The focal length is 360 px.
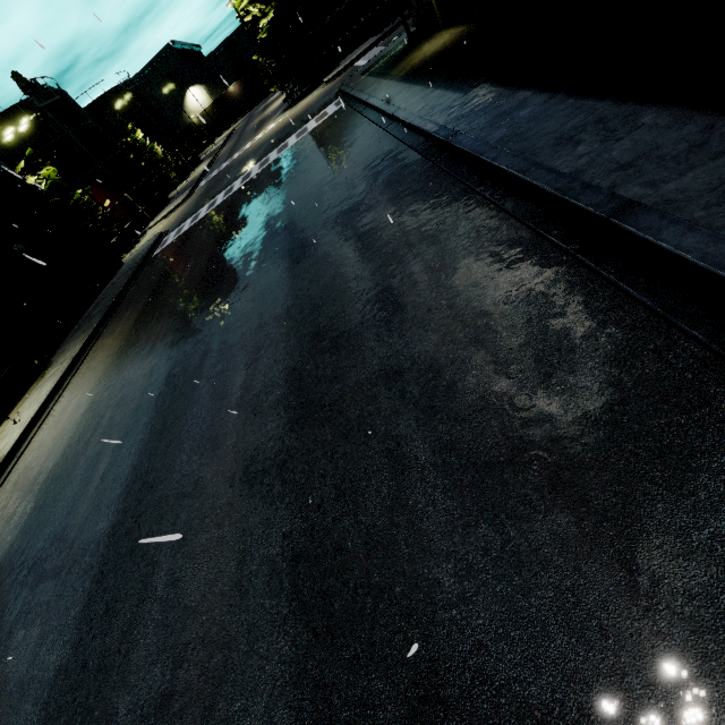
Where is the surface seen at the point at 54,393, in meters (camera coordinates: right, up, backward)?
(-11.47, -1.16, -13.52)

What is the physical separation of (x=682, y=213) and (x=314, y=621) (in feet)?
16.8

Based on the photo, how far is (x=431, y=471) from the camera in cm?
352

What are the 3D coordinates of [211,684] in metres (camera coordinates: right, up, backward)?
(-1.41, -3.01, -3.39)

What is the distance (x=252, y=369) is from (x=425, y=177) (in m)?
5.49

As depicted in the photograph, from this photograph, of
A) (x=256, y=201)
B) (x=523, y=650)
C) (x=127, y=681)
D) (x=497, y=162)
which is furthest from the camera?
(x=256, y=201)

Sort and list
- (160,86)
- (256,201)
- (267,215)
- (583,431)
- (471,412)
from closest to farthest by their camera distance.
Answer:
(583,431) < (471,412) < (267,215) < (256,201) < (160,86)

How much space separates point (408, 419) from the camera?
4.06 meters

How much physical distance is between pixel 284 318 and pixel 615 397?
5743 mm

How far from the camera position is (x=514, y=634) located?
8.05 feet

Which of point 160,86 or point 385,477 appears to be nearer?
point 385,477

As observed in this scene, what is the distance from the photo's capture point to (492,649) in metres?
2.47

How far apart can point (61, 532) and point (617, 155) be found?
10.8 m

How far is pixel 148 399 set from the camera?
853cm

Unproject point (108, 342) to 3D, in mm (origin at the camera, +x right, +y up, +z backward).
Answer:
(-10167, 793, -14492)

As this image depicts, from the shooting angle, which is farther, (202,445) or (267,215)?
(267,215)

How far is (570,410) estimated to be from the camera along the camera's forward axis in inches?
125

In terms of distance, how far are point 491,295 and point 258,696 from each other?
4.70m

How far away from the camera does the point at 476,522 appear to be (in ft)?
9.91

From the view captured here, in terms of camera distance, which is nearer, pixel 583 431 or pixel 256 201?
pixel 583 431

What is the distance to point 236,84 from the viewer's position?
76938mm

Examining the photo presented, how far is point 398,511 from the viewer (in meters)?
3.45

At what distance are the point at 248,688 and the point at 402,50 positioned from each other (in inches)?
940
